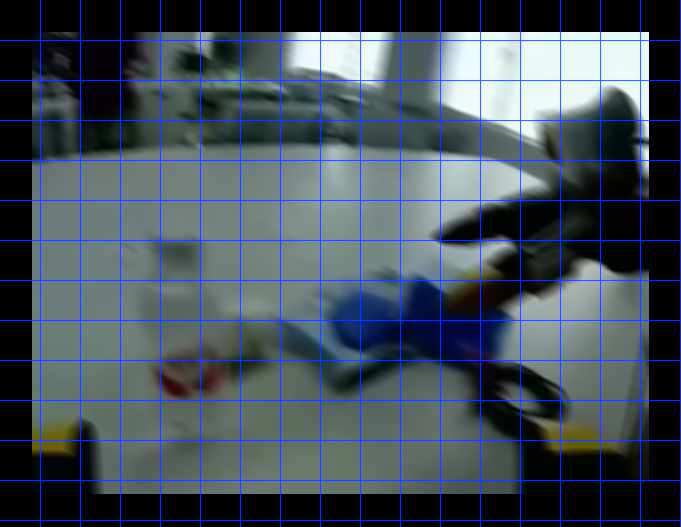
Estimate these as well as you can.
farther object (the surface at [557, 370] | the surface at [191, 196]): surface at [191, 196]
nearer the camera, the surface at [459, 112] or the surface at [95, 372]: surface at [95, 372]
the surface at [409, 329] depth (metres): 0.408
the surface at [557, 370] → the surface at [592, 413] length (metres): 0.075
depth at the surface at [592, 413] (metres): 0.336
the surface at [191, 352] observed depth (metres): 0.227
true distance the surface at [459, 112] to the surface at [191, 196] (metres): 2.383
